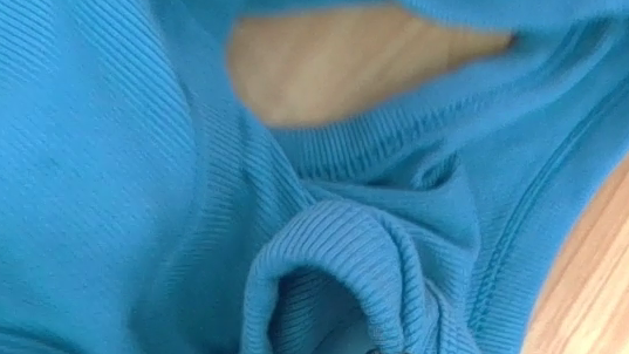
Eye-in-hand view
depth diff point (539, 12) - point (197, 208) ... 0.041 meters.
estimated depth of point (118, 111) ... 0.173 meters.
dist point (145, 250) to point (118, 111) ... 0.031 meters.
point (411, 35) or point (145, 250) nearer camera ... Point (145, 250).
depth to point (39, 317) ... 0.170 meters.
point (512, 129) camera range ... 0.225 meters.
